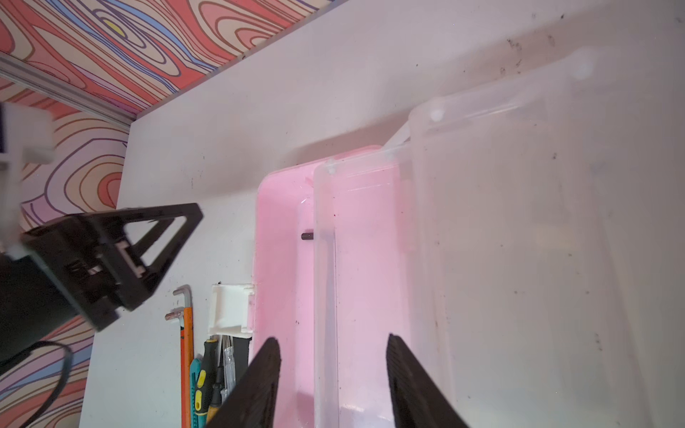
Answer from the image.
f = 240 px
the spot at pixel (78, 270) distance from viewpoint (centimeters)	15
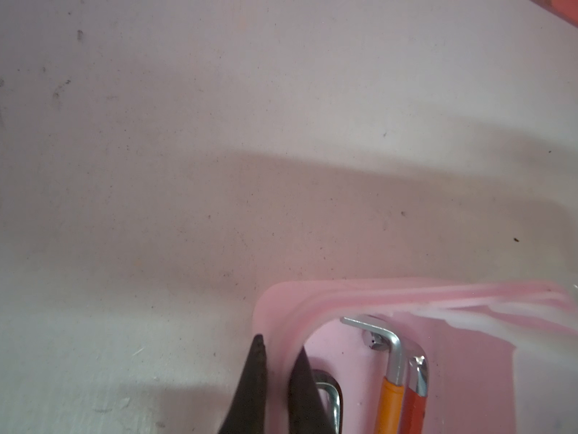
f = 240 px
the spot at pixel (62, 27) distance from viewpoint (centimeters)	12
